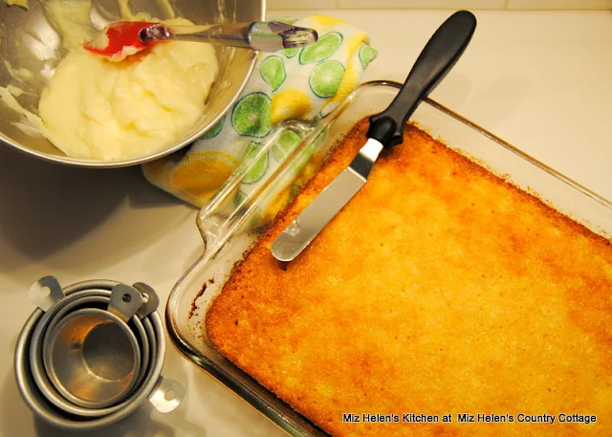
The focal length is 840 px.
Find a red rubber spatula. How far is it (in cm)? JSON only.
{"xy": [211, 34], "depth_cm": 58.8}
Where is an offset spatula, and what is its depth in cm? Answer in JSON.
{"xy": [381, 133], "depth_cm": 61.3}
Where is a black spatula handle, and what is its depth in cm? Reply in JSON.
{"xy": [424, 76], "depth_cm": 61.5}
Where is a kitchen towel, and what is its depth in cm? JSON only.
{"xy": [269, 107], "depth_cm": 63.1}
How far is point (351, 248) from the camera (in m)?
0.605
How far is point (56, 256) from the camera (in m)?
0.653
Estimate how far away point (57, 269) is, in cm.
64.9
